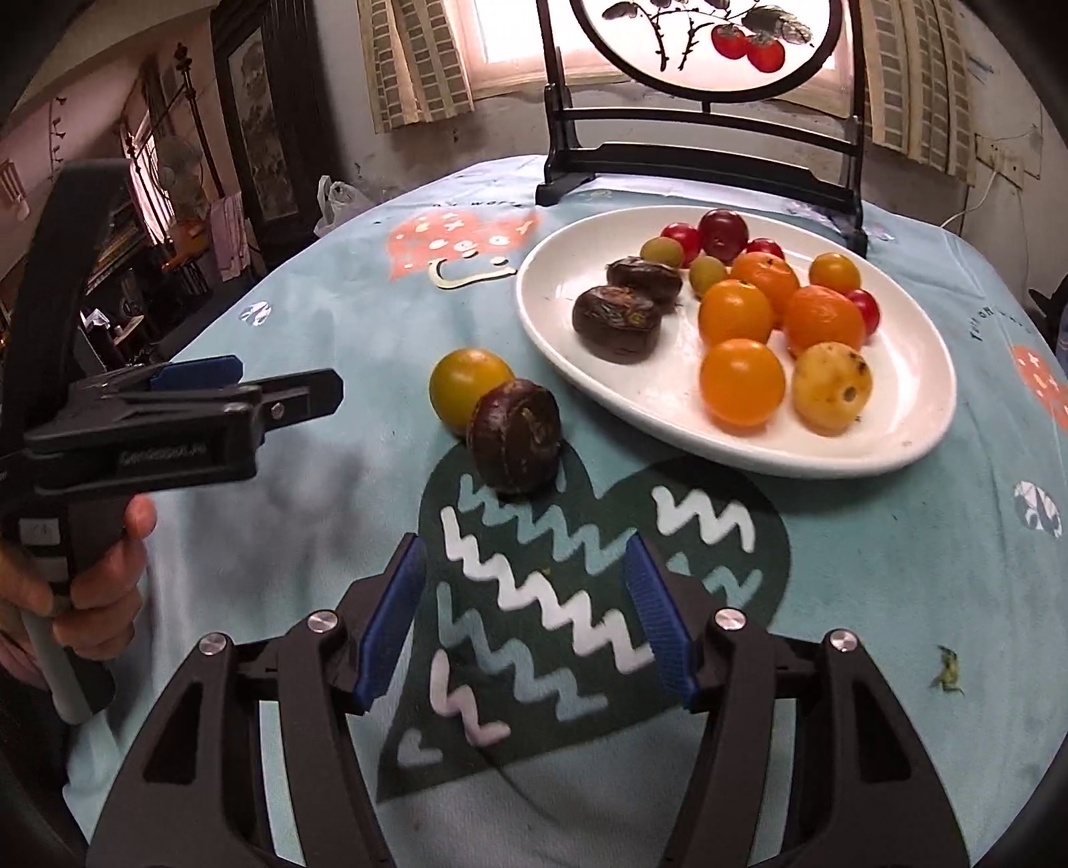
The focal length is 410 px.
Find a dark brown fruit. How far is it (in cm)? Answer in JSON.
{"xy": [513, 432], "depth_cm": 14.0}
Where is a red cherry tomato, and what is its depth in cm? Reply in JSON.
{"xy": [684, 233], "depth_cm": 24.0}
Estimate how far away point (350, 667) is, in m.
0.065
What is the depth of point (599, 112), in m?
0.350
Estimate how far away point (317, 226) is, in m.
1.001
